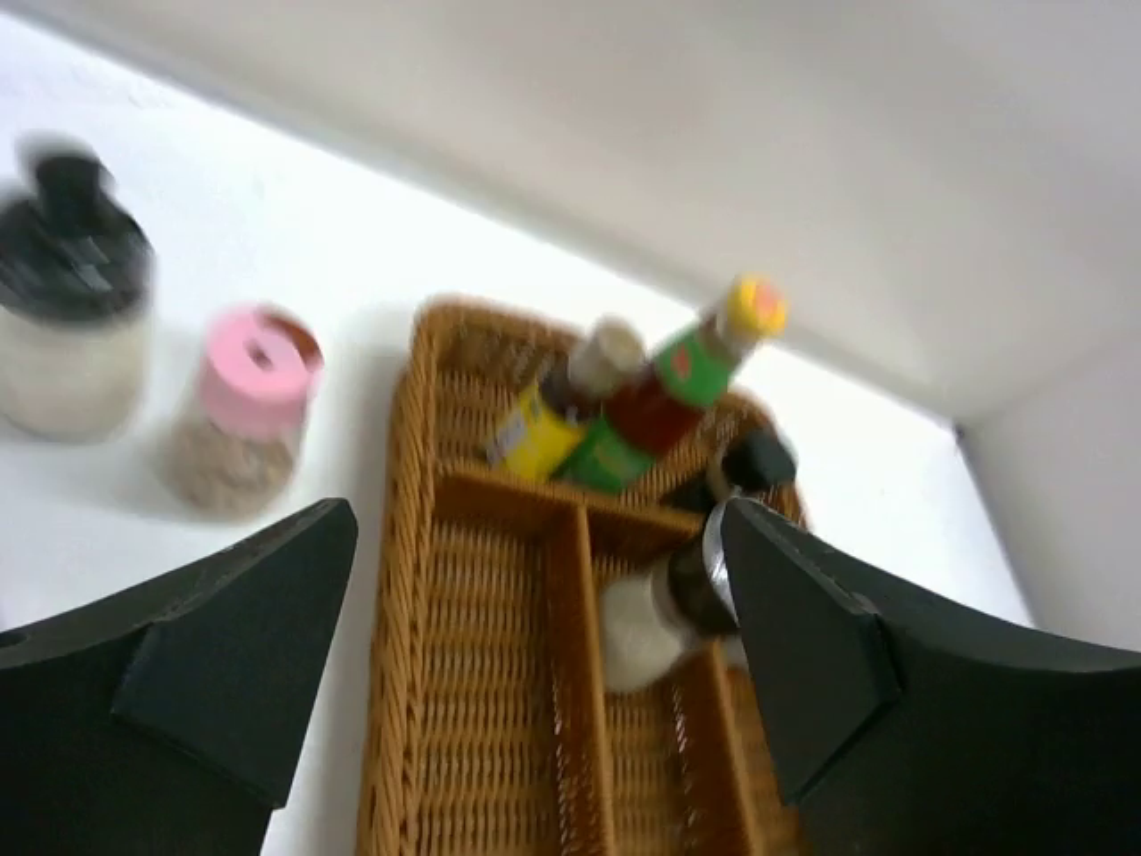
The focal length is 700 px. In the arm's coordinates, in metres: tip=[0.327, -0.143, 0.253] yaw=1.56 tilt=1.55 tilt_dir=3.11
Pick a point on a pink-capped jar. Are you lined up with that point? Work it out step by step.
Pink-capped jar: pixel (250, 402)
Going straight down, the gripper lands at: (282, 749)
Gap right in the picture ≈ -0.059 m
Gap up in the picture ≈ 0.104 m
Picture right, in the arm's axes = (cos(yaw), sin(yaw)) = (cos(1.56), sin(1.56)) = (0.011, 1.000)
Picture up, in the arm's axes = (-sin(yaw), cos(yaw)) = (-1.000, 0.011)
Move = gap right * picture right + gap up * picture up = -0.059 * (0.011, 1.000) + 0.104 * (-1.000, 0.011) = (-0.105, -0.058) m
Target = tip + move = (0.327, -0.143) + (-0.105, -0.058) = (0.222, -0.201) m
Distance to move = sqrt((-0.105)^2 + (-0.058)^2) = 0.120 m
Lined up (within 0.02 m)? 0.120 >= 0.02, so no
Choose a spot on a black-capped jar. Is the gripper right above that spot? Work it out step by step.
Black-capped jar: pixel (72, 295)
Going straight down, the gripper lands at: (282, 749)
Gap right in the picture ≈ -0.131 m
Gap up in the picture ≈ 0.125 m
Picture right, in the arm's axes = (cos(yaw), sin(yaw)) = (cos(1.56), sin(1.56)) = (0.011, 1.000)
Picture up, in the arm's axes = (-sin(yaw), cos(yaw)) = (-1.000, 0.011)
Move = gap right * picture right + gap up * picture up = -0.131 * (0.011, 1.000) + 0.125 * (-1.000, 0.011) = (-0.126, -0.130) m
Target = tip + move = (0.327, -0.143) + (-0.126, -0.130) = (0.201, -0.273) m
Distance to move = sqrt((-0.126)^2 + (-0.130)^2) = 0.181 m
Lined up (within 0.02 m)? 0.181 >= 0.02, so no
